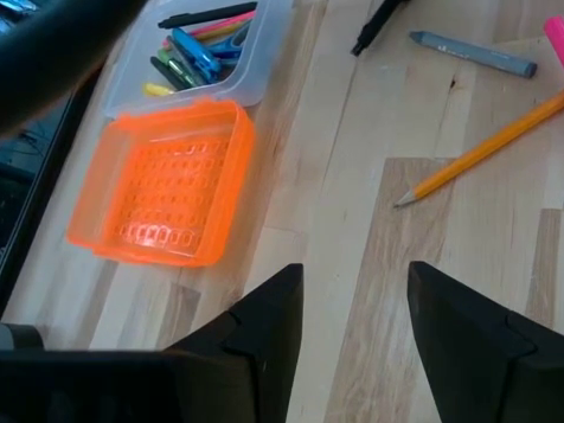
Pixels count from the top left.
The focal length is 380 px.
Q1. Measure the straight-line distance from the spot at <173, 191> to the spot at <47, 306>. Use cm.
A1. 22.7 cm

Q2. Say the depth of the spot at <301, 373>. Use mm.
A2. 230 mm

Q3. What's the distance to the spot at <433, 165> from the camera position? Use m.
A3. 0.217 m

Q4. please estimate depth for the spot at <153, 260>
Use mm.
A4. 308 mm

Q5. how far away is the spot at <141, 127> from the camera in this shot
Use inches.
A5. 15.8 in

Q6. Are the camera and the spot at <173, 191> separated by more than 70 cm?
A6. Nope

